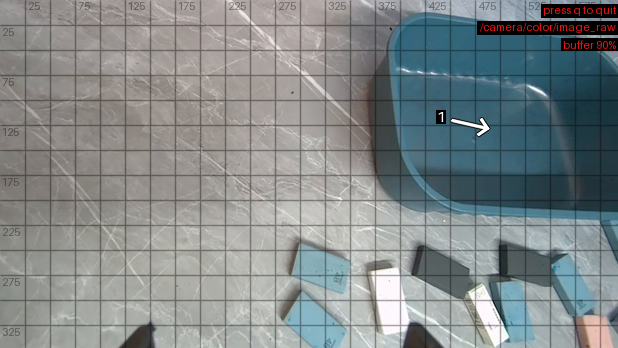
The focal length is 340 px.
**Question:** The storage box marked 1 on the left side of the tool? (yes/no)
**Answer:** no

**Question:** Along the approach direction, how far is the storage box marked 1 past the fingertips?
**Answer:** Approx. 254 millimeters.

